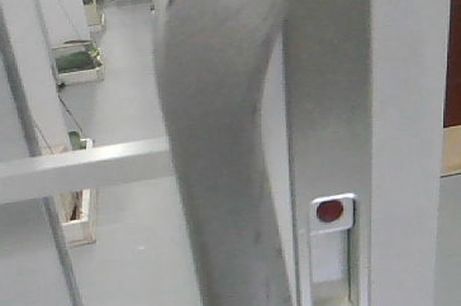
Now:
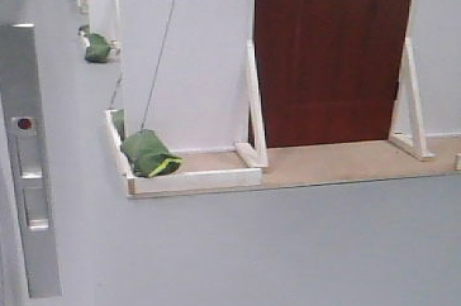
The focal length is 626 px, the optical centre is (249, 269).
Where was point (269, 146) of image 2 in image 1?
hidden
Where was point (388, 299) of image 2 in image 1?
out of view
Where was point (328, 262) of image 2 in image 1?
[454, 274]
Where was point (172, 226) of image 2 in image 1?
hidden
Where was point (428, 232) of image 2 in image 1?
out of view
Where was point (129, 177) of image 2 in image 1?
hidden
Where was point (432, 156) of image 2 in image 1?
out of view
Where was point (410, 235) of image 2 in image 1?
out of view
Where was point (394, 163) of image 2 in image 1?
out of view
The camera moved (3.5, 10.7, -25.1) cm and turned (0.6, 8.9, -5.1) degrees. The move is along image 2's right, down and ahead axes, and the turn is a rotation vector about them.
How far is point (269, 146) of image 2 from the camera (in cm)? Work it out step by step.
Match in image 1: hidden, so can't triangulate
Depth by eye ≈ 338.1 cm
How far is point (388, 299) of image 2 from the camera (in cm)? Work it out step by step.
Match in image 1: out of view, so can't triangulate
Depth by eye ≈ 208.1 cm
